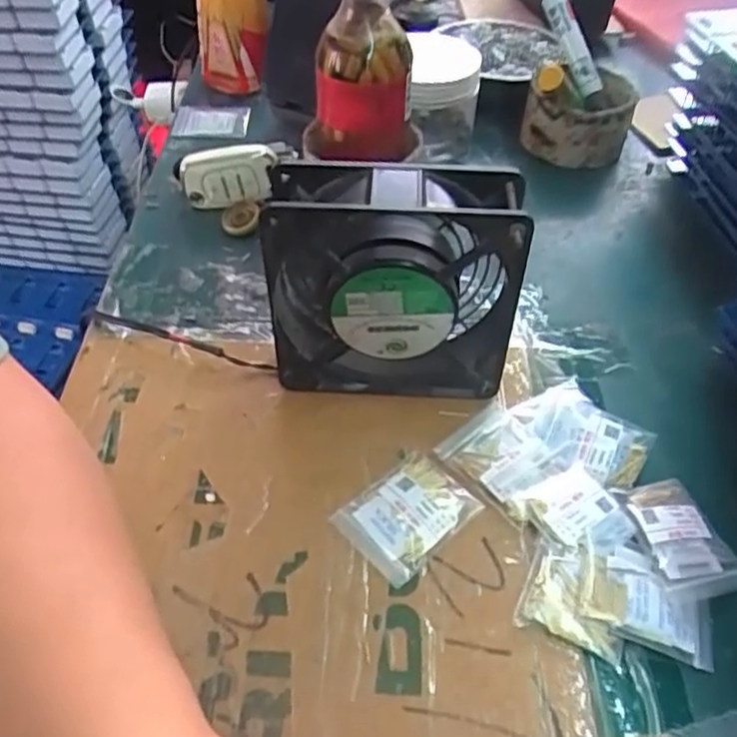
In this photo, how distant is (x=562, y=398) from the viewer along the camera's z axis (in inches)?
14.49

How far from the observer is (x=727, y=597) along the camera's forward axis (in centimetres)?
30.5

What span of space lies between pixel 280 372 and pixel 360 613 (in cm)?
13.7

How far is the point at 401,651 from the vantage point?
287mm

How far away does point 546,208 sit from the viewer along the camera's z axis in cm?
50.0

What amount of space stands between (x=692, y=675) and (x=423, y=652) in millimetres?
111

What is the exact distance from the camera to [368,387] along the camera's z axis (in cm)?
38.3

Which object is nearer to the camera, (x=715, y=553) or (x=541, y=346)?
(x=715, y=553)

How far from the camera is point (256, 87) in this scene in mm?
609

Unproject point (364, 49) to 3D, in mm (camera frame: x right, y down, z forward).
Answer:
(-3, -192, 415)

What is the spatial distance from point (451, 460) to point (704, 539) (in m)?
0.121

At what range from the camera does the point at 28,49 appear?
0.658 m

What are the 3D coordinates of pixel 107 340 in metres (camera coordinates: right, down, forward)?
(-0.155, -0.017, 0.407)

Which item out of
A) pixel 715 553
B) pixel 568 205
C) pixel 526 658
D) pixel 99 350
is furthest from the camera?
pixel 568 205

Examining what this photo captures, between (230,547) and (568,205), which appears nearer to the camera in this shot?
(230,547)

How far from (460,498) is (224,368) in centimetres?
15.4

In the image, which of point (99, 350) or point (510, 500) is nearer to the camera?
point (510, 500)

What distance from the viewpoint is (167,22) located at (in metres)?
1.115

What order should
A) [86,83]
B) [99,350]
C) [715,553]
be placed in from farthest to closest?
[86,83] → [99,350] → [715,553]

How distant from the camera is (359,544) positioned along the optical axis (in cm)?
31.9

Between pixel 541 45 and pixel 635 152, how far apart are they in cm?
14.0

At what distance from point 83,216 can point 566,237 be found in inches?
21.61

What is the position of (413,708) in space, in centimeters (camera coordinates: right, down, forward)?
(1.8, 13.5, 27.3)
